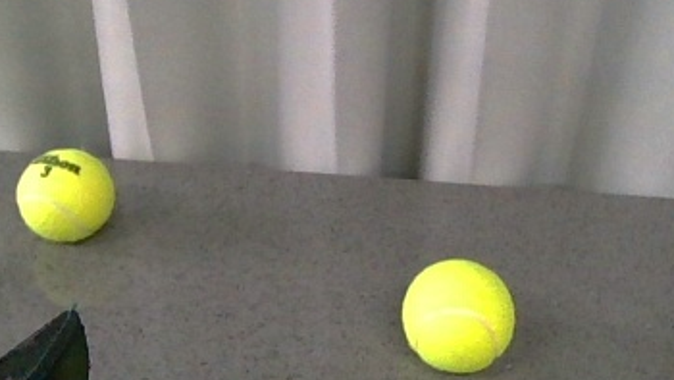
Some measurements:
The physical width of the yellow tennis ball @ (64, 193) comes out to 6.9 cm.
